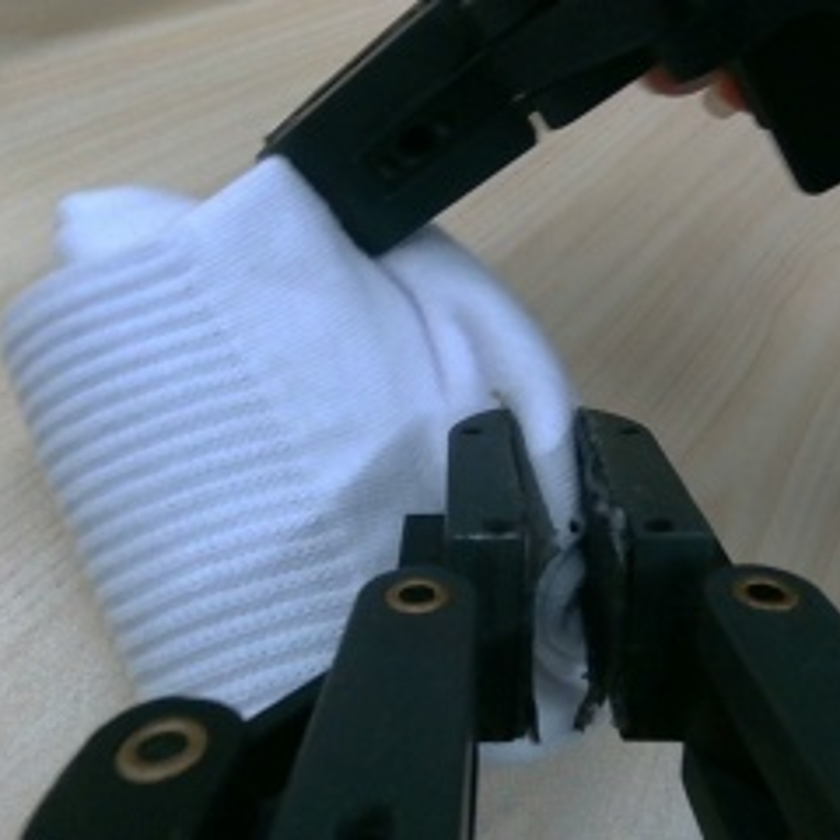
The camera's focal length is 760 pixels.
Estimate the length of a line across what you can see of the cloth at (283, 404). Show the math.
Physical size ≈ 6.2 cm
Edges: (56, 497), (523, 308)
Apparent size = sqrt((523 - 56)^2 + (497 - 308)^2) = 504 px
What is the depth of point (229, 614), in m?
0.078
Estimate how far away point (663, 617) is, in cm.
7.5
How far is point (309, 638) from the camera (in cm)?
7.9
